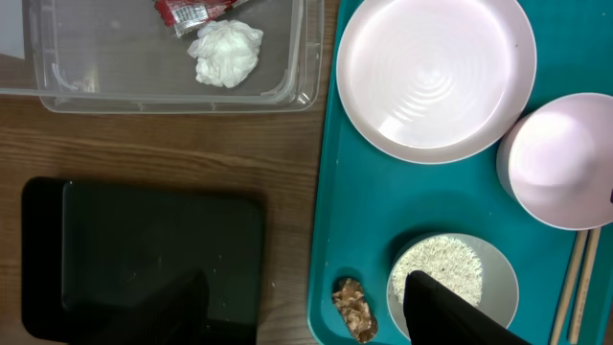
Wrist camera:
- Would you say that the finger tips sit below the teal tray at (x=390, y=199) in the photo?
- yes
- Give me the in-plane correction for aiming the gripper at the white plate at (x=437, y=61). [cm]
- right 13.2 cm / up 3.6 cm
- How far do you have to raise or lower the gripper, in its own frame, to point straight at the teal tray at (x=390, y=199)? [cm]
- down 10.1 cm
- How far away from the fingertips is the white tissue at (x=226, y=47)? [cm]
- roughly 26.8 cm
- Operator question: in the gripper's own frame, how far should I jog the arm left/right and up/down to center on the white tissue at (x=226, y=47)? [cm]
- left 7.8 cm / up 5.0 cm
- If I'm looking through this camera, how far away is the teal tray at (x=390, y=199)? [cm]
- roughly 33.6 cm
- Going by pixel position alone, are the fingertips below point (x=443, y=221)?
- yes
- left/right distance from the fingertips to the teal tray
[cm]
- right 9.0 cm
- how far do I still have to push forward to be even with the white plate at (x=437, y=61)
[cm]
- roughly 26.2 cm
